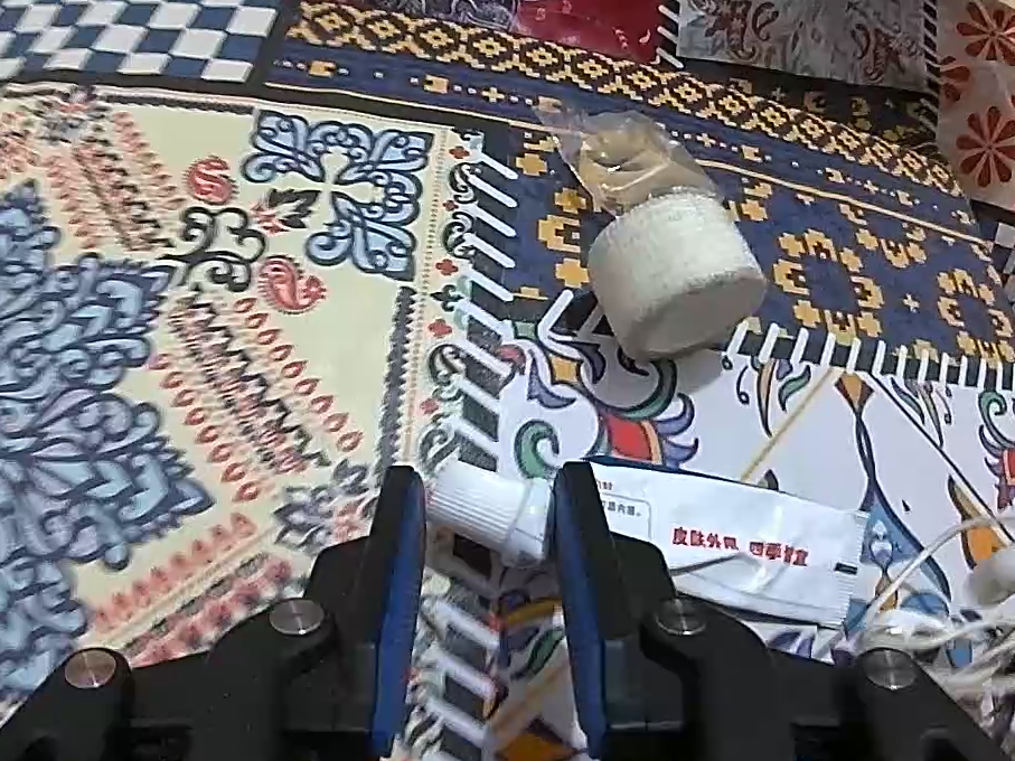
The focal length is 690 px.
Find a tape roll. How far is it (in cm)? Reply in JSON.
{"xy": [673, 272], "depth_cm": 14.0}
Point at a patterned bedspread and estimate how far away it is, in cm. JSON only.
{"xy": [39, 276], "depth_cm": 14.5}
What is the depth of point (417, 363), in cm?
15.3
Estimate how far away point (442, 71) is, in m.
0.21
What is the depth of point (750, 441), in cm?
15.9
